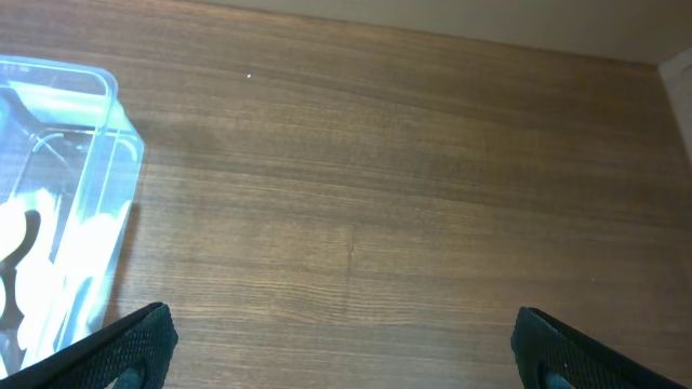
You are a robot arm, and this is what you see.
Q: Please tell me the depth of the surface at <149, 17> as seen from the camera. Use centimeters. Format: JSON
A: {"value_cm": 43.5}
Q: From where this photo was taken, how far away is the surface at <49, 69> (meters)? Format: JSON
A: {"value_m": 0.289}
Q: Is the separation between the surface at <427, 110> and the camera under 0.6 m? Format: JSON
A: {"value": true}
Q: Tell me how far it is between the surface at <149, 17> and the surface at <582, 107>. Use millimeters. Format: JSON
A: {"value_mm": 594}
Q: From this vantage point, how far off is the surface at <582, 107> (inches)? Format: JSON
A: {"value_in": 19.5}
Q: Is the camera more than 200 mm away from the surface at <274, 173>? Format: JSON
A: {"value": true}
